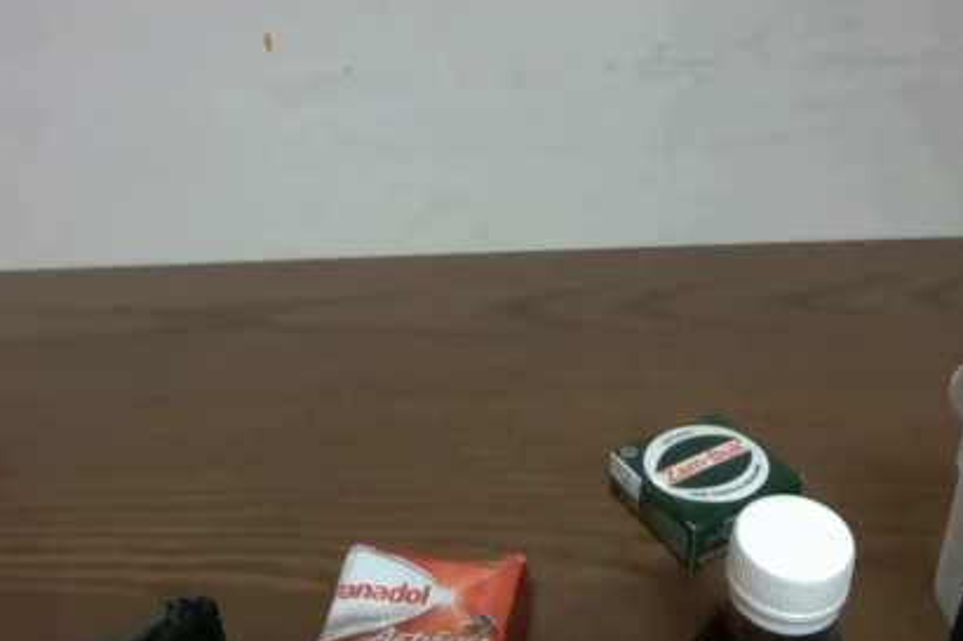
Does a 0.5 in opening suffice to grasp the white cap across its width? Answer yes or no.

no

Can you tell me which is farther away, the white cap or the small green box?

small green box

